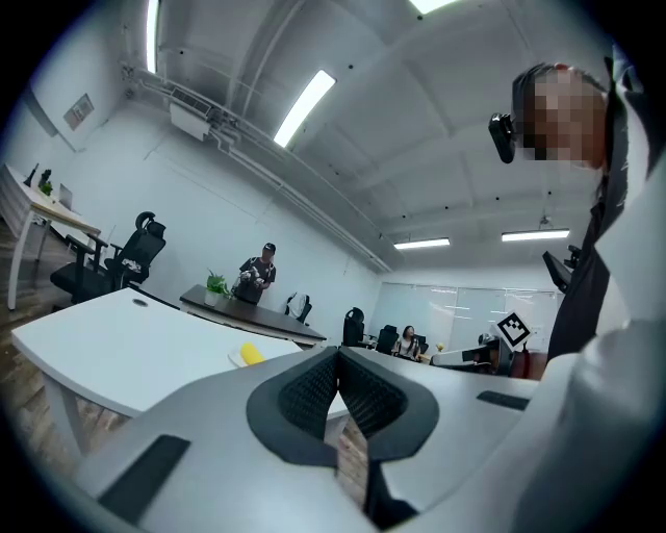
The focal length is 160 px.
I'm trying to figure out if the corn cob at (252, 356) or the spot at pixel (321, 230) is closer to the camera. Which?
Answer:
the corn cob at (252, 356)
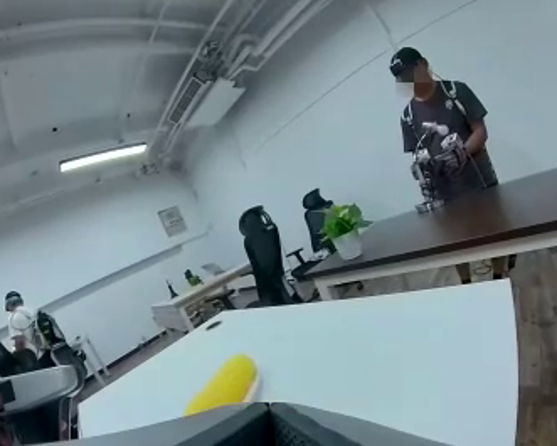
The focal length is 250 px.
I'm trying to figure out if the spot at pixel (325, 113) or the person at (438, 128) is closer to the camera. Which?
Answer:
the person at (438, 128)
